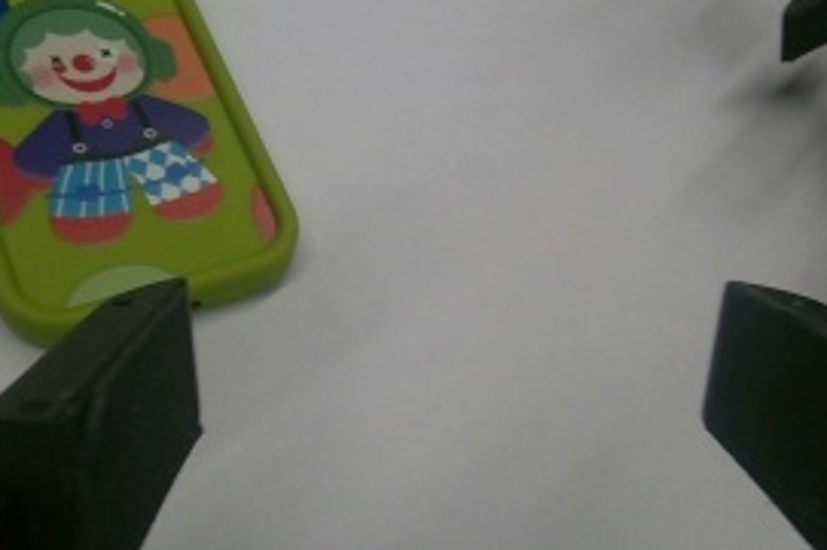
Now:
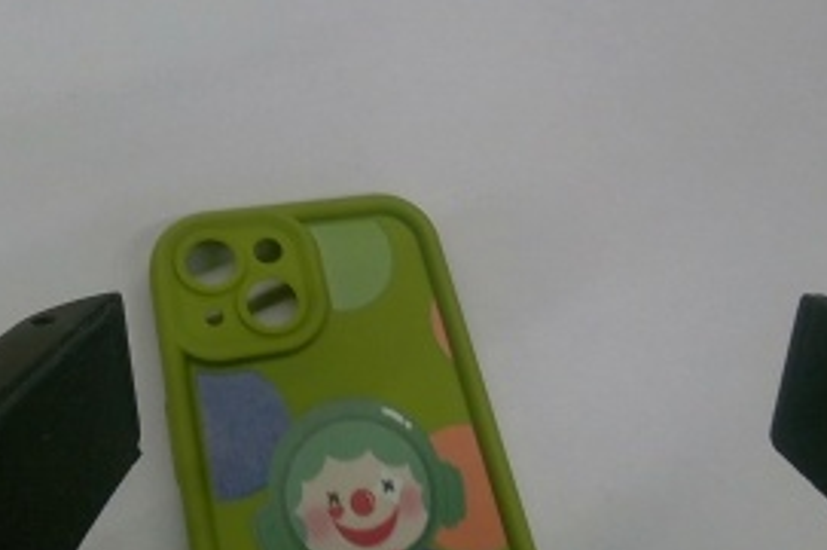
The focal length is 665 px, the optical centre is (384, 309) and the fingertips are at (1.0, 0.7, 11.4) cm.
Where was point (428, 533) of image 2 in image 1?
[145, 84]
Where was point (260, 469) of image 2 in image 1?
out of view
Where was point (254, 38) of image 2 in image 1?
out of view
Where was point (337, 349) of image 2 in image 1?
out of view
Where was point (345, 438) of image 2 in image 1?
[64, 20]
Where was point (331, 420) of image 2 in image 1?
[49, 7]
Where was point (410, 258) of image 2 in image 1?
out of view
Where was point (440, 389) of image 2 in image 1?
out of view
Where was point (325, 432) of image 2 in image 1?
[44, 15]
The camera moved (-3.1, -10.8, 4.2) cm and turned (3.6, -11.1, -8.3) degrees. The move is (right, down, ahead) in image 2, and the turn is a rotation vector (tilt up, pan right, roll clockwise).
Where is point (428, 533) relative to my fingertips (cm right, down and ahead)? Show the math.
Same point in image 1: (145, 84)
Lens distortion: small
Without the rotation = (145, 84) rotated by (-3.6, 11.1, 8.3) degrees = (315, 117)
Shift in y = 117 − 533 = -416 px
Pixels from centre = 117 − 309 = -192 px
Depth = (focal length × move down − pixels from centre × move ahead) / shift = (665 × (-10.8) − (-192) × 4.2) / (-416) = (-7182 − (-806.4)) / (-416) = -6375.6 / (-416) = 15.3 cm
Right of the camera = (x − centre x) × depth / focal length = (428 − 384) × 15.3 / 665 = 1.0 cm
Down from the camera = (y − centre y) × depth / focal length = (533 − 309) × 15.3 / 665 = 5.2 cm
Offset = (right, down, depth) − fingertips = (1.0, 5.2, 15.3) − (1.0, 0.7, 11.4) = (0.0, 4.5, 3.9) cm
Would closing now pinch that exact spot? no
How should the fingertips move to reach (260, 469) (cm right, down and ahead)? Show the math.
Same point in image 1: out of view, so can't triangulate
Estimated depth ≈ 15.2 cm
Right of the camera = (x − centre x) × depth / focal length = (260 − 384) × 15.2 / 665 = -2.8 cm
Down from the camera = (y − centre y) × depth / focal length = (469 − 309) × 15.2 / 665 = 3.7 cm
Offset = (right, down, depth) − fingertips = (-2.8, 3.7, 15.2) − (1.0, 0.7, 11.4) = (-3.8, 3.0, 3.8) cm
Would closing now pinch that exact spot? no
